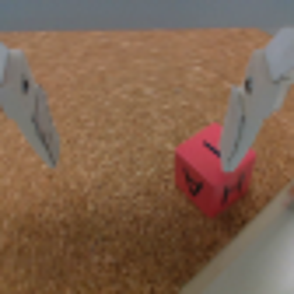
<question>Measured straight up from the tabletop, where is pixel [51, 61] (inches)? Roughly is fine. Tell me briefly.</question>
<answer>Its height is 0 in.</answer>
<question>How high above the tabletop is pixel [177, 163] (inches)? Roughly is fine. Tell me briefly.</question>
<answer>It's 1 in up.</answer>
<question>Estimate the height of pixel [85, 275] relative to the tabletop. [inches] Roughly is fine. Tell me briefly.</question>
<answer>It's 0 in up.</answer>
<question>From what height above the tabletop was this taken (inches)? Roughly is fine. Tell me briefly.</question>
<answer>It's 8 in up.</answer>
